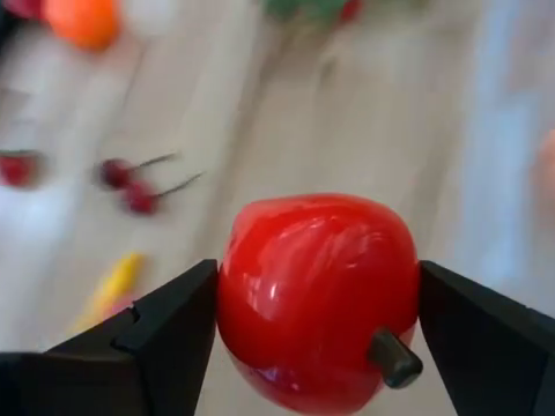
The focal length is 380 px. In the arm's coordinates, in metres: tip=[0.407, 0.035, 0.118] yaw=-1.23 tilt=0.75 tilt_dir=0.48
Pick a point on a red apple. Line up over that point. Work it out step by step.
Red apple: at (316, 297)
Spot straight below the gripper: (316, 277)
Offset right in the picture ≈ 0.002 m
Offset up in the picture ≈ -0.010 m
Picture right, in the arm's axes = (cos(yaw), sin(yaw)) = (cos(-1.23), sin(-1.23)) = (0.334, -0.942)
Picture up, in the arm's axes = (-sin(yaw), cos(yaw)) = (0.942, 0.334)
Move = offset right × picture right + offset up × picture up = 0.002 × (0.334, -0.942) + (-0.010) × (0.942, 0.334) = (-0.009, -0.005) m
New position = tip + move = (0.407, 0.035) + (-0.009, -0.005) = (0.398, 0.030) m
Distance to move = √((-0.009)² + (-0.005)²) = 0.010 m
Lined up already (within 0.02 m)? 0.010 < 0.02, so yes
